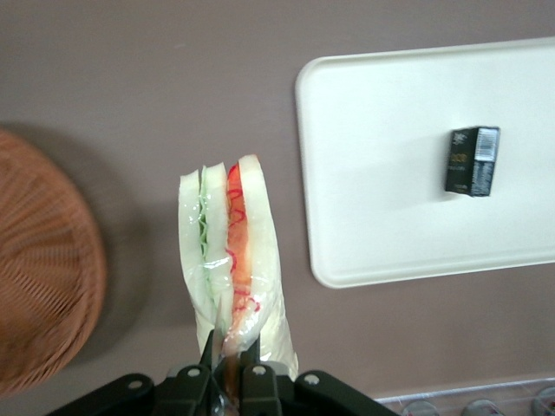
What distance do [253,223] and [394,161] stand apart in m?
0.286

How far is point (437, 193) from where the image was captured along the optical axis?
1.323 feet

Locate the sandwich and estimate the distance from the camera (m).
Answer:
(233, 260), 0.151 m

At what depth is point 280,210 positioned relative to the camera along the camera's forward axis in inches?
15.68

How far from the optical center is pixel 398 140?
1.280 feet

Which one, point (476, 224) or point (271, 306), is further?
point (476, 224)

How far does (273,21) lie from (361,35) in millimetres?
98

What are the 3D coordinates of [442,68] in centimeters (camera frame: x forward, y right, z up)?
(37.9, 18.5, 16.4)

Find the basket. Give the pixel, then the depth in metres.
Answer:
[43, 277], 0.380 metres

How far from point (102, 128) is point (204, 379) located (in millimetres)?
347

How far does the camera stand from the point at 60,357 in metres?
0.350

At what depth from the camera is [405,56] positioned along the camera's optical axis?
37.5 cm

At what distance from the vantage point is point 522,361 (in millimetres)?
448

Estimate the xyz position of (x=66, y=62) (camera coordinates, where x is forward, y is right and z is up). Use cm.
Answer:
(35.9, -22.9, 16.1)

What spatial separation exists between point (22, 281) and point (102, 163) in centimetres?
16.3

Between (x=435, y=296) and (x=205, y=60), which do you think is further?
(x=435, y=296)

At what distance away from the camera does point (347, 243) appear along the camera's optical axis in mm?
407

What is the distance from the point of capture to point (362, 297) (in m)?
0.422

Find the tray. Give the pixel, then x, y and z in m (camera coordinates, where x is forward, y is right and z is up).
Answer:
(364, 191), at (0.398, 0.100, 0.024)

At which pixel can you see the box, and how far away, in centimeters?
[472,161], 35.1 centimeters

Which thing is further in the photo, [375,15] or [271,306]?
[375,15]
